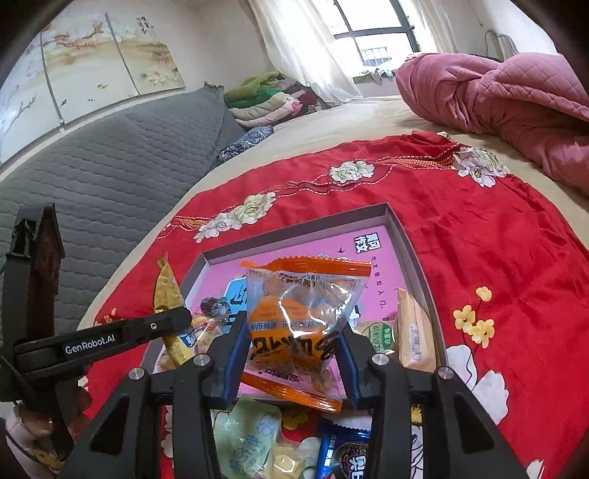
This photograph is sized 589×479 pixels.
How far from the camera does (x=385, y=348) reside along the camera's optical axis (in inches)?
5.56

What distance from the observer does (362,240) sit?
278mm

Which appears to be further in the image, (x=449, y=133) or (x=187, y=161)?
(x=187, y=161)

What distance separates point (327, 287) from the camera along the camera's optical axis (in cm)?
11.1

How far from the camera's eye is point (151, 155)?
810 millimetres

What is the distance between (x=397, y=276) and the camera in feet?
0.70

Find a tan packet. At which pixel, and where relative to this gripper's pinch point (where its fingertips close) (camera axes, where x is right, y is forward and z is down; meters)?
(414, 330), offset (0.083, 0.004, 0.013)

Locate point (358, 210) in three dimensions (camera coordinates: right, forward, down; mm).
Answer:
(86, 284, -62)

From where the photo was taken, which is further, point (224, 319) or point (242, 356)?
point (224, 319)

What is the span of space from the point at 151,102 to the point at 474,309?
150.2 centimetres

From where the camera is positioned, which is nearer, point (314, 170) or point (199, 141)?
point (314, 170)

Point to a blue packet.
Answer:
[342, 453]

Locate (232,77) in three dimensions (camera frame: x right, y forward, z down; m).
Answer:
(-0.608, 1.709, -1.850)

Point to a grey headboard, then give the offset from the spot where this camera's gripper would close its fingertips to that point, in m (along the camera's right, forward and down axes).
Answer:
(110, 155), offset (-0.726, 0.486, -0.446)

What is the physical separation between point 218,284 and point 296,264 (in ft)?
0.79

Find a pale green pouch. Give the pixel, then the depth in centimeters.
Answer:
[247, 439], 12.3 centimeters

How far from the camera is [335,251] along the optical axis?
11.17 inches

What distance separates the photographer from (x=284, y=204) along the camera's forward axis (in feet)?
1.37

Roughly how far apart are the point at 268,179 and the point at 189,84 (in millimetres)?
1646

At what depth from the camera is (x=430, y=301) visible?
0.15 metres

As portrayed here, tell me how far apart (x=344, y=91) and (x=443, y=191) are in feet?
7.97
